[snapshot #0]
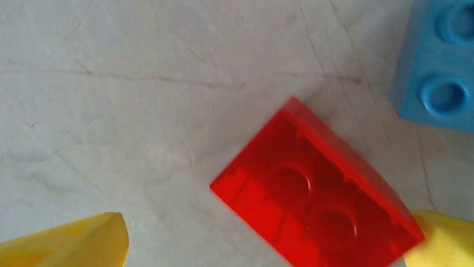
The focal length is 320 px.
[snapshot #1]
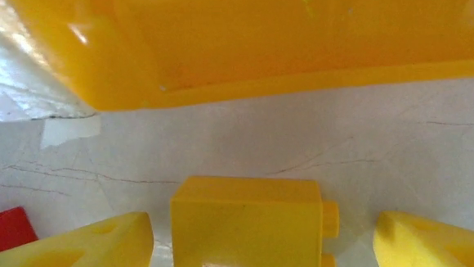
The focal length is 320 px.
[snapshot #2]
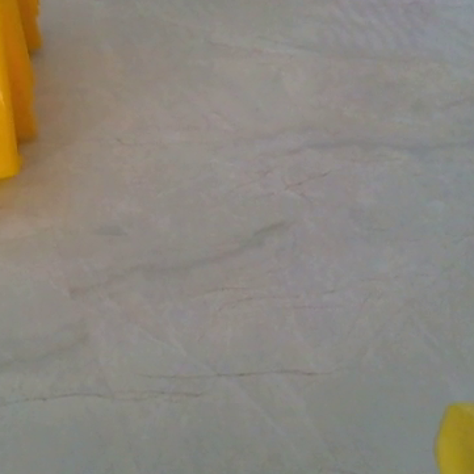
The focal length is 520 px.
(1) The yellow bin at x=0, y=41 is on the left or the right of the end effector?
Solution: left
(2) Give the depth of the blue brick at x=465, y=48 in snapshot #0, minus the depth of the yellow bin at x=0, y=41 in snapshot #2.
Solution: -13.6 centimeters
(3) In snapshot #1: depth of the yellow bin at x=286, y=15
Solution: around 4.5 centimeters
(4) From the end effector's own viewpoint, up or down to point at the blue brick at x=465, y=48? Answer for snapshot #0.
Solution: up
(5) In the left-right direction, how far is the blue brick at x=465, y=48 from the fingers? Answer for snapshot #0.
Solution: right 4.3 centimeters
